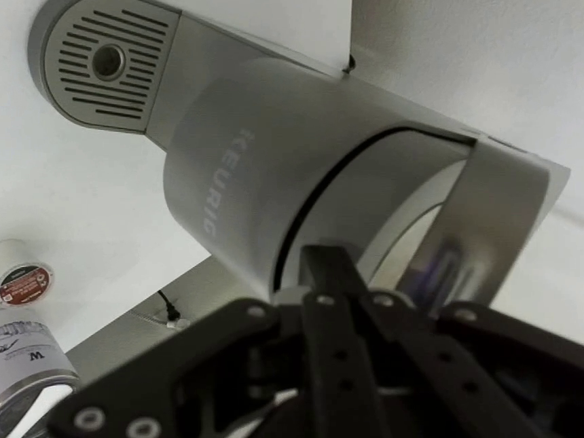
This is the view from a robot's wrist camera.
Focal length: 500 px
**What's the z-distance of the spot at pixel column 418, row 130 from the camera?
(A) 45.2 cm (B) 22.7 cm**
(B) 22.7 cm

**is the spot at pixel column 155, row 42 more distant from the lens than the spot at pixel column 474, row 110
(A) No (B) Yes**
(A) No

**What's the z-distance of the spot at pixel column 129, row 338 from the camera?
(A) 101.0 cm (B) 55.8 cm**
(A) 101.0 cm

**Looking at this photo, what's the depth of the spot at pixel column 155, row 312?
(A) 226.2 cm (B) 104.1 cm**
(B) 104.1 cm

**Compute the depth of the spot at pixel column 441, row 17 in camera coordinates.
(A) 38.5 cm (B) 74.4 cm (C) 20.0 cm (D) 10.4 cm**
(B) 74.4 cm

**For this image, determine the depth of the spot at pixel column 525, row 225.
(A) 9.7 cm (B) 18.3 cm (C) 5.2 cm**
(B) 18.3 cm

